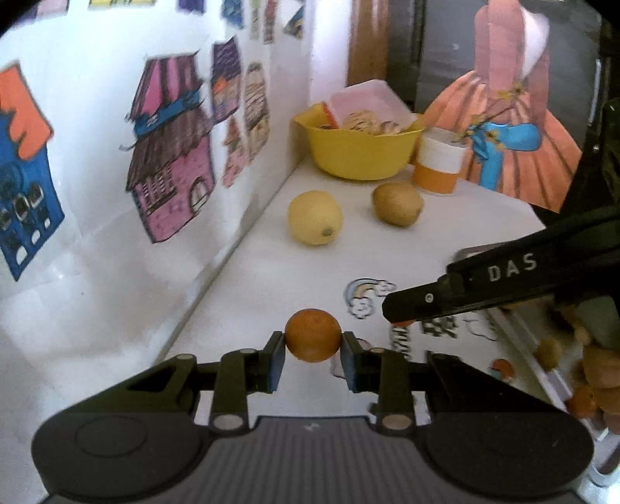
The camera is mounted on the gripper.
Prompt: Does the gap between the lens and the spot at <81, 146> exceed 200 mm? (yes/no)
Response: no

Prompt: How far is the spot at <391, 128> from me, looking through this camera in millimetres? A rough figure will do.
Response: 373

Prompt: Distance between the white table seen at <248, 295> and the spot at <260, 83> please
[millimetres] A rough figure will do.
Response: 214

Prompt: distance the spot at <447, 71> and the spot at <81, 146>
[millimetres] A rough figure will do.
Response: 804

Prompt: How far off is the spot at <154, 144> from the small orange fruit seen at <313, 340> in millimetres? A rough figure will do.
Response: 137

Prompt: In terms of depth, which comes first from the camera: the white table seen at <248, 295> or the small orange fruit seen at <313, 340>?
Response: small orange fruit

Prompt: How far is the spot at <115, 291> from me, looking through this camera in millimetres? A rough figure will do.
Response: 123

